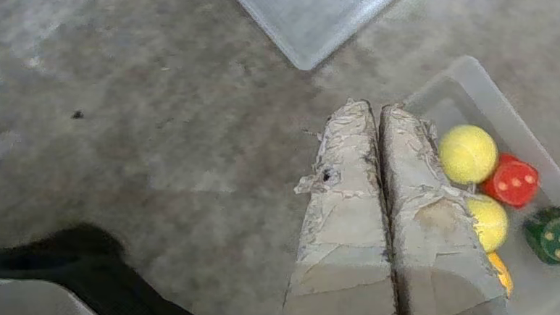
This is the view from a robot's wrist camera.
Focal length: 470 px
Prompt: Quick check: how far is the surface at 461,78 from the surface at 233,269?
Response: The estimated distance from the surface at 233,269 to the surface at 461,78 is 35.4 centimetres.

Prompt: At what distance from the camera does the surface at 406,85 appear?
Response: The surface at 406,85 sits 54.5 centimetres from the camera.

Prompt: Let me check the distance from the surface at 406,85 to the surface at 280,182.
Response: The Euclidean distance from the surface at 406,85 to the surface at 280,182 measures 19.3 centimetres.

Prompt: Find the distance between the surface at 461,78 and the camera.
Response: The surface at 461,78 is at a depth of 50.5 centimetres.

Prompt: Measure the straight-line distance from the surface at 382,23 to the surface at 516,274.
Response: The Euclidean distance from the surface at 382,23 to the surface at 516,274 measures 34.0 centimetres.

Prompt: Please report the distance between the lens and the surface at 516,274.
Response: From the viewpoint of this photo, the surface at 516,274 is 52.1 centimetres away.

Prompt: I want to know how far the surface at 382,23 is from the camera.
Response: The camera's distance to the surface at 382,23 comes out to 54.9 centimetres.

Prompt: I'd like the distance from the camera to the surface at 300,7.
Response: Along the camera's viewing axis, the surface at 300,7 is 56.4 centimetres out.

